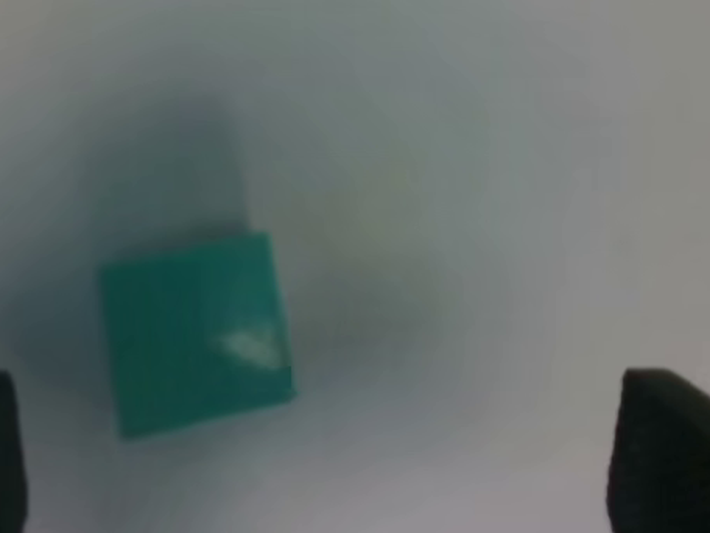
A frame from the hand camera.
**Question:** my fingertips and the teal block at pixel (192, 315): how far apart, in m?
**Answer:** 0.096m

